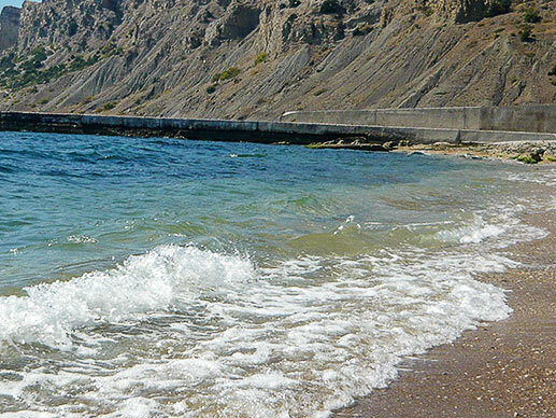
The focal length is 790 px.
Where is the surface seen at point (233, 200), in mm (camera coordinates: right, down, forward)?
(-863, -153, 15375)

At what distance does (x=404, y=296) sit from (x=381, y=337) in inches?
55.1

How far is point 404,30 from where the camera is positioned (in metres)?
62.1

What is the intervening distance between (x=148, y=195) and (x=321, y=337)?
11.0 m

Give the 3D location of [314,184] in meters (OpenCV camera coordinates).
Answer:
(0.87, -0.59, 19.85)

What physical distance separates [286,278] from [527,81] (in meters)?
47.5

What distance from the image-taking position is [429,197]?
16589mm

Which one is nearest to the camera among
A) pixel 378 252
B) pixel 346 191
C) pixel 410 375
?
pixel 410 375

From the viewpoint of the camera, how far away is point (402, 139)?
40710 mm

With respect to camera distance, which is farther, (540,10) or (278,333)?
(540,10)

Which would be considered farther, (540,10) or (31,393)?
(540,10)

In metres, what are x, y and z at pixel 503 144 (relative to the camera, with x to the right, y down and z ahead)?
(9.61, -2.71, 35.79)

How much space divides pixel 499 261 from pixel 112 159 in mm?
21186

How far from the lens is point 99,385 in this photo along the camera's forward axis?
4.49 meters

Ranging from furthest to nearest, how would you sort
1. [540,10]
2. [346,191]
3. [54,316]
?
[540,10] → [346,191] → [54,316]

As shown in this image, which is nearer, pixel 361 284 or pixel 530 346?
pixel 530 346

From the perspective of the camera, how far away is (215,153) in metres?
35.1

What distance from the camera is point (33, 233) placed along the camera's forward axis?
10.3m

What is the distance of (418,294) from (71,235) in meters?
4.98

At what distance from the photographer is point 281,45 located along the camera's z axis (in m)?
70.6

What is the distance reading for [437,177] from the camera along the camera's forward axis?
22506 millimetres

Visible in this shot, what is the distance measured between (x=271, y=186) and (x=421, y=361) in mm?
13909

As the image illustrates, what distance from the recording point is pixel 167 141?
153ft
